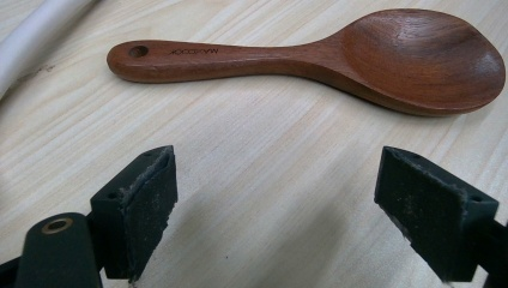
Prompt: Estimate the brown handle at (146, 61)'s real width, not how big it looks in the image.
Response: About 0.7 in.

